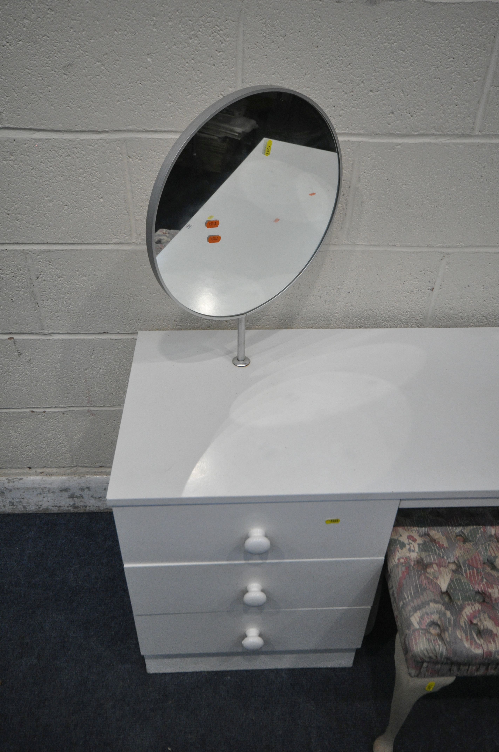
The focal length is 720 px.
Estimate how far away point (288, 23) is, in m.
1.14
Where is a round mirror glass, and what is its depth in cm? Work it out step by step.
Pixel: (243, 201)
Endpoints: (185, 307), (302, 95)
Size in pixels = sqrt((302 - 185)^2 + (307 - 95)^2) = 242 px
Real size ≈ 38.1 cm
Distance from the camera = focal length * real size / size in pixels = 720 * 38.1 / 242 = 113.4 cm
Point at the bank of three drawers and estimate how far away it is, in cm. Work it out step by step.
Pixel: (222, 571)
Endpoints: (127, 580), (382, 565)
Size in pixels = sqrt((382 - 127)^2 + (580 - 565)^2) = 255 px
Real size ≈ 42.5 cm
Distance from the camera = focal length * real size / size in pixels = 720 * 42.5 / 255 = 120.0 cm
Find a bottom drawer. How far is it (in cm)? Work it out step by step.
Pixel: (238, 623)
Endpoints: (139, 634), (364, 627)
Size in pixels = sqrt((364 - 139)^2 + (634 - 627)^2) = 225 px
Real size ≈ 40.5 cm
Distance from the camera = focal length * real size / size in pixels = 720 * 40.5 / 225 = 129.6 cm
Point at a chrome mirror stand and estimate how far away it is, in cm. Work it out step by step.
Pixel: (241, 343)
Endpoints: (240, 365), (241, 316)
Size in pixels = sqrt((241 - 240)^2 + (365 - 316)^2) = 49 px
Real size ≈ 8.9 cm
Distance from the camera = focal length * real size / size in pixels = 720 * 8.9 / 49 = 130.8 cm
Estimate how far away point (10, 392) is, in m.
1.51
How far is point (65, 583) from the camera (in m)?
1.56
